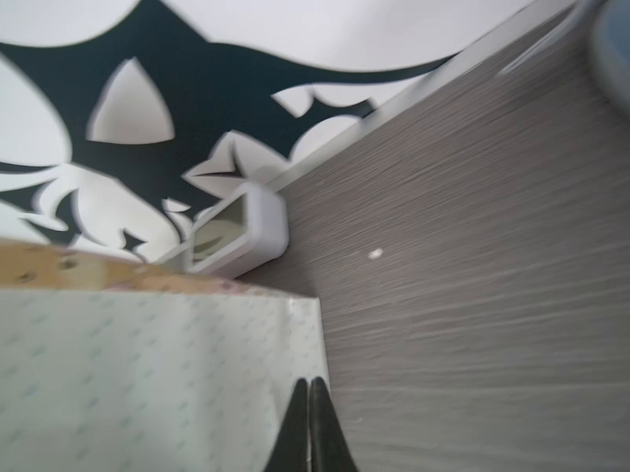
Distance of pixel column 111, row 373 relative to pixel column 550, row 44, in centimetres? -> about 31.1 centimetres
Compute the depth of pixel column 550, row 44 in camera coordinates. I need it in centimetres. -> about 17.2 centimetres
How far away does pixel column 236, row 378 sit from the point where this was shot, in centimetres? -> about 17.1 centimetres
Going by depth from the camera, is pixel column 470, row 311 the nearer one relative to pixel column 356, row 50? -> yep
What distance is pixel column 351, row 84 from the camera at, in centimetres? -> about 24.6 centimetres
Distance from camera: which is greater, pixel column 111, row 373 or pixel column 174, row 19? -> pixel column 174, row 19
